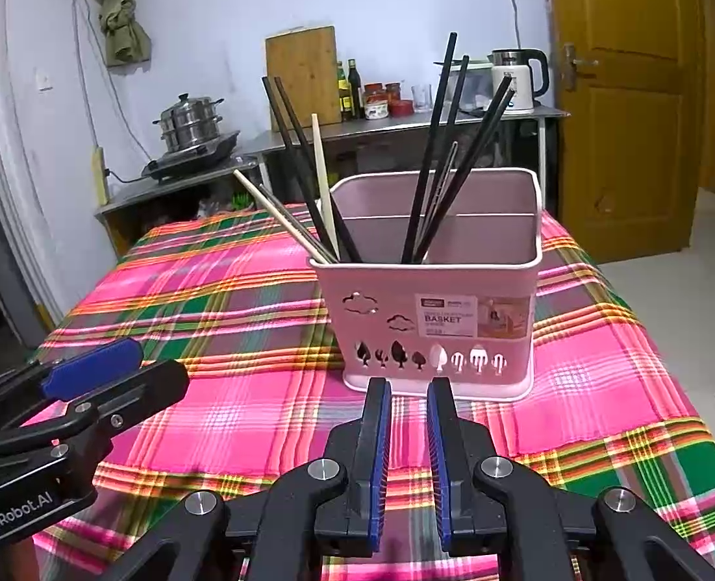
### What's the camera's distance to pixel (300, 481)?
7.6 cm or so.

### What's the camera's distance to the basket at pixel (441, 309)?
24.2 cm or so.

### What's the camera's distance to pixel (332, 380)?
31.8 cm or so.

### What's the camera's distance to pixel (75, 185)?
121.3 cm or so.

